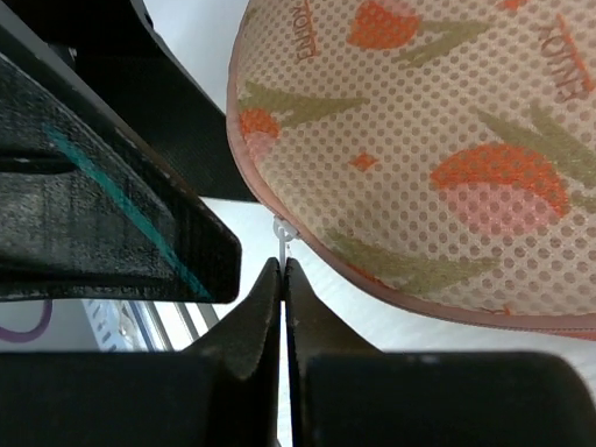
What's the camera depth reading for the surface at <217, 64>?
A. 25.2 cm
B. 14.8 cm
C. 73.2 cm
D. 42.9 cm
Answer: A.
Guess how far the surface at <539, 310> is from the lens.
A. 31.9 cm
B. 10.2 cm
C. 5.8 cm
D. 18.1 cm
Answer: B.
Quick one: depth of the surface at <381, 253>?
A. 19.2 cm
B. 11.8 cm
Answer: B.
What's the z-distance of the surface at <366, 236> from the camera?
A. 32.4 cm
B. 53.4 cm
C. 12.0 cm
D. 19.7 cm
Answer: C.
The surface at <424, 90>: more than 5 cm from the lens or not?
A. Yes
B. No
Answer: A.
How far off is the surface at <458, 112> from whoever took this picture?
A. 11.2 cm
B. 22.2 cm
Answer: A.
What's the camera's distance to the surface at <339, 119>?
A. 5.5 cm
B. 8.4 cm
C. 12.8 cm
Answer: C.
